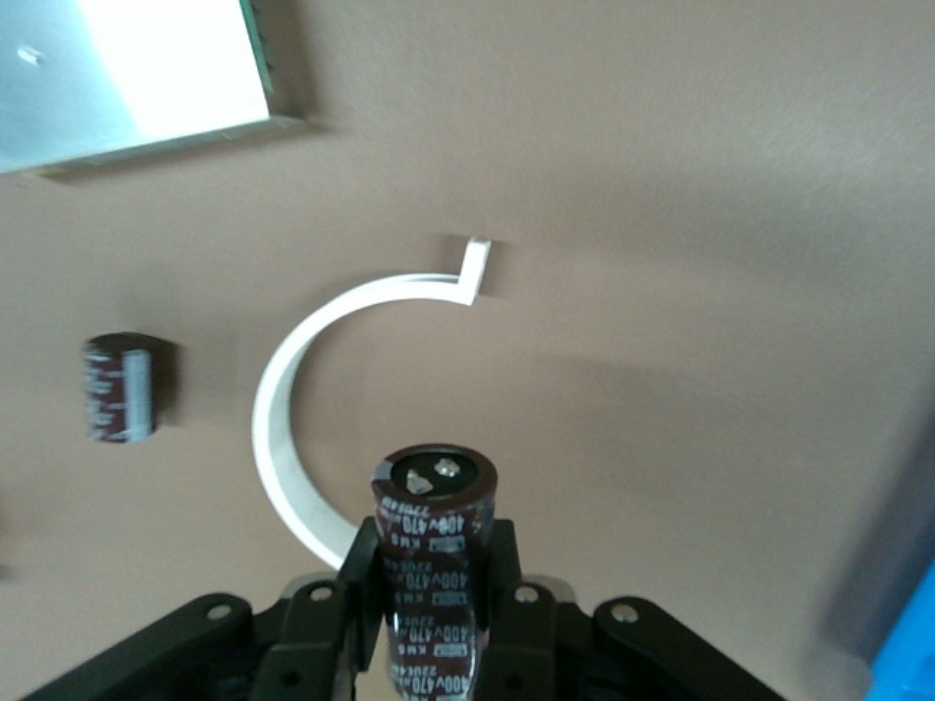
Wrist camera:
(1) I'd like the real length of the capacitor at (x=119, y=358), please. Use centimeters. Answer in JSON.
Solution: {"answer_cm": 5.2}
(2) What's the distance between the white curved bracket at (x=310, y=517) and the capacitor at (x=119, y=358)? Use centimeters. Answer in JSON.
Solution: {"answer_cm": 11.6}
(3) Need depth of the capacitor at (x=119, y=358) from the camera. Use centimeters. Answer in JSON.
Solution: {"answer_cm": 25.2}
(4) Find the distance between the white curved bracket at (x=310, y=517) and the camera. Use centimeters. Answer in JSON.
Solution: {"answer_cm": 28.5}
